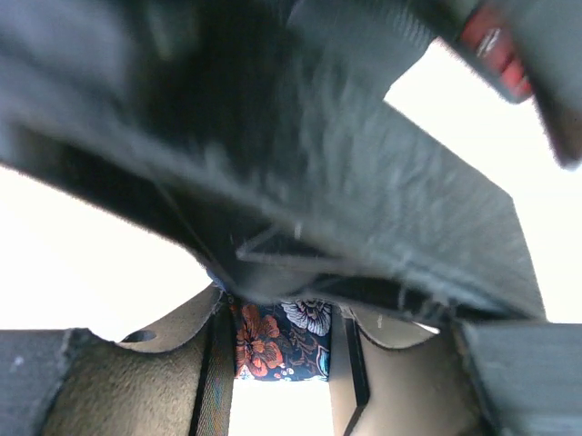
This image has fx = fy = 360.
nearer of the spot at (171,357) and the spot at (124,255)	The spot at (171,357)
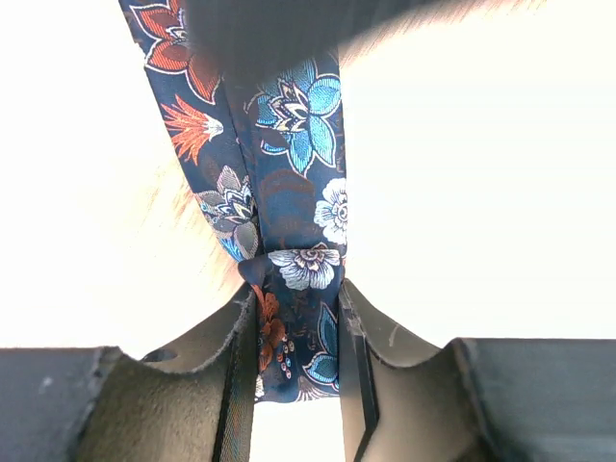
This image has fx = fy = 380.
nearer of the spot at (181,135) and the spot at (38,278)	The spot at (181,135)
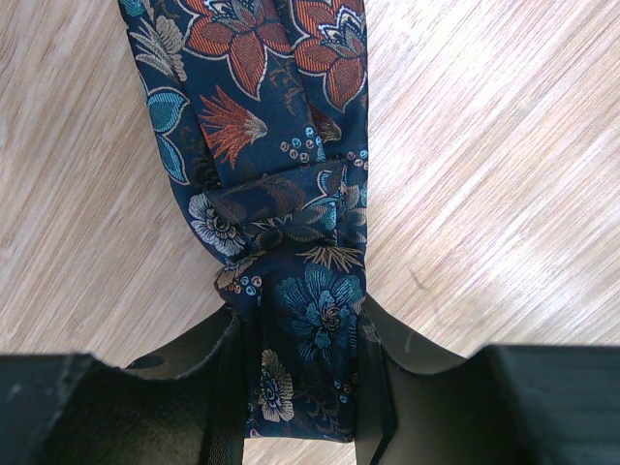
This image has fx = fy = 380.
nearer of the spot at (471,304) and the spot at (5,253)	The spot at (5,253)
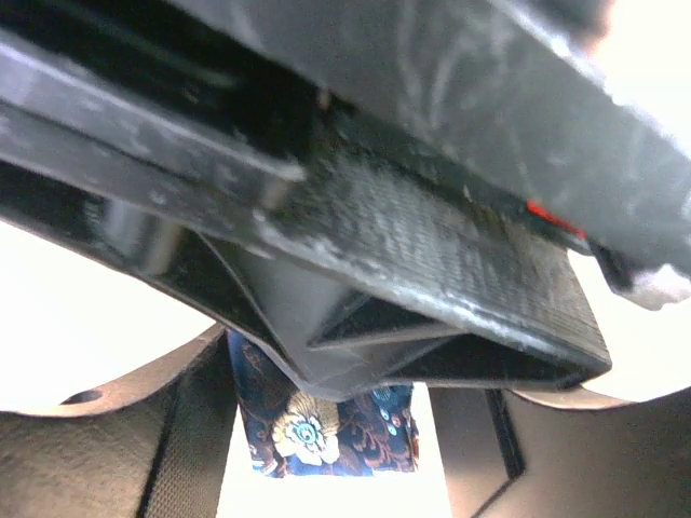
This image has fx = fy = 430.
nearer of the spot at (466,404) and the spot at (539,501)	The spot at (539,501)
